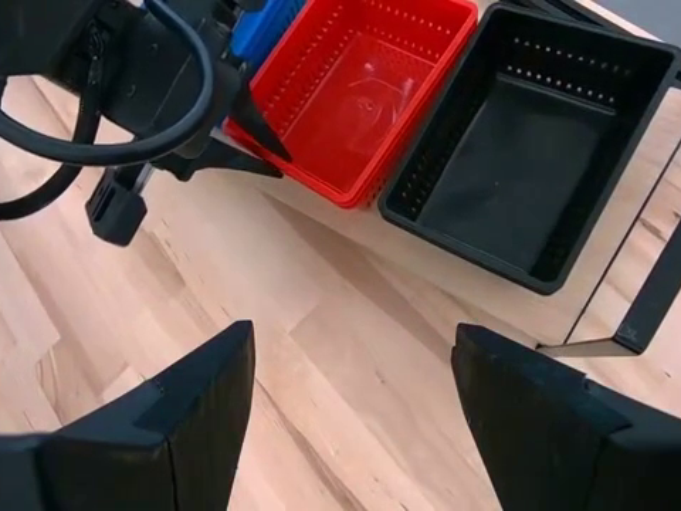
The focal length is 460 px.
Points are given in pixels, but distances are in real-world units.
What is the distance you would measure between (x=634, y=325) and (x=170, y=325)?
0.373 meters

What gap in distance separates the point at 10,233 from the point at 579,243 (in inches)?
22.42

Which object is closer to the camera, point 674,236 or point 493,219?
point 674,236

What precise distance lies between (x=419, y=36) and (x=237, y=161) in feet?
0.561

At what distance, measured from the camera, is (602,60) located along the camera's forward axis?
11.58 inches

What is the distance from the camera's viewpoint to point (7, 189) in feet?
1.730

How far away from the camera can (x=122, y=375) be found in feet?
1.416

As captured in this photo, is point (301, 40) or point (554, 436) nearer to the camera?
point (554, 436)

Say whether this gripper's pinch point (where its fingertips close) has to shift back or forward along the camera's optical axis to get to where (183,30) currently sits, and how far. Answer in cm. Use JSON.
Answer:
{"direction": "forward", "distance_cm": 9.5}

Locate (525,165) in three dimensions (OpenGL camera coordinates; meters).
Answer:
(0.128, 0.063, -0.328)

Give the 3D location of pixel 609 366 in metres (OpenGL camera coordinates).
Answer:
(0.202, -0.084, -0.355)

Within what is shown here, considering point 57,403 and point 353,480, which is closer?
point 353,480

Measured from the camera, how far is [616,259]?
350mm

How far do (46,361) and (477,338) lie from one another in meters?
0.498

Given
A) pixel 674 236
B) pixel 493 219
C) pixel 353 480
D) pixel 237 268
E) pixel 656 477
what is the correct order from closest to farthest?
pixel 656 477, pixel 674 236, pixel 493 219, pixel 353 480, pixel 237 268

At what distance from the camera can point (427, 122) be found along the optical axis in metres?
0.298

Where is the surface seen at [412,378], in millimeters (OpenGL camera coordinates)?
(58, -100, -379)

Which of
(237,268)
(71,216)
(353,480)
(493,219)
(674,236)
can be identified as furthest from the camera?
(71,216)

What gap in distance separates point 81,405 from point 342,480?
265 millimetres

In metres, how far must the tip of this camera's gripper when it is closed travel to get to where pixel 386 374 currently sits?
0.286

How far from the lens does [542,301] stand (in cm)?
33.5

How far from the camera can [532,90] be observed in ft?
1.107

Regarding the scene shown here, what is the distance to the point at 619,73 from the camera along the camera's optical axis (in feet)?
0.969

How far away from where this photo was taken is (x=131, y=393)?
6.7cm

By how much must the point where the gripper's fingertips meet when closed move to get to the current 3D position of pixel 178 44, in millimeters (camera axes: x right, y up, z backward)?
(-81, 118, -104)

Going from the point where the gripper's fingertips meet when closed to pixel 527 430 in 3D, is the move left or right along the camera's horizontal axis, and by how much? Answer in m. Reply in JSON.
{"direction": "right", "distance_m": 0.026}

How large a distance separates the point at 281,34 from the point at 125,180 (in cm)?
18.7
